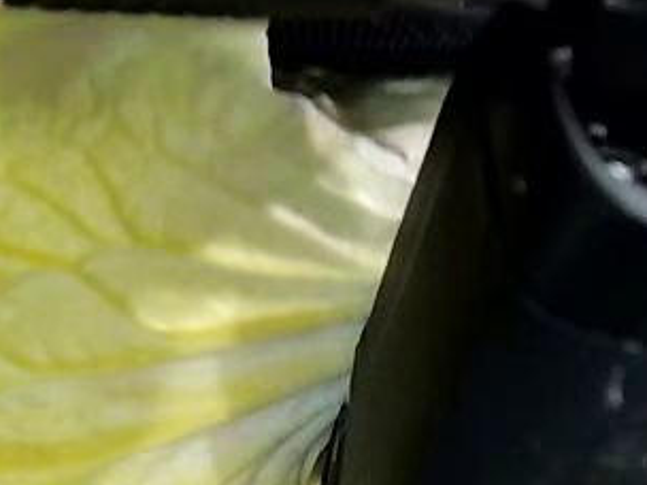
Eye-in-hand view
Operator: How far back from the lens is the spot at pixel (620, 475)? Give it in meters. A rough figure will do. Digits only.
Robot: 0.06
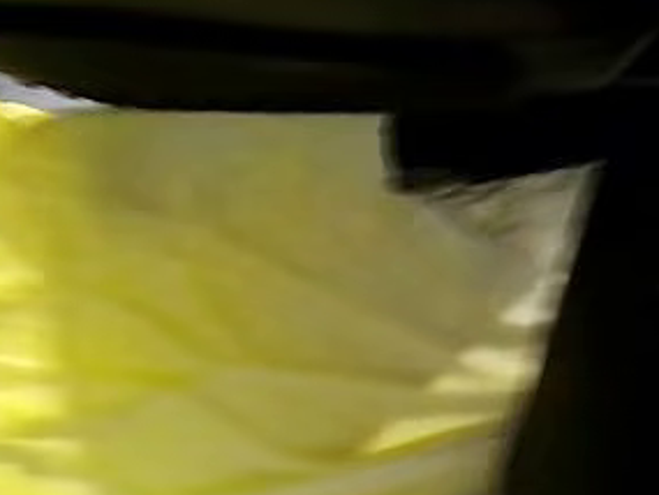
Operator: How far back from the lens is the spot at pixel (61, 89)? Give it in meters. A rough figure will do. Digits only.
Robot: 0.07
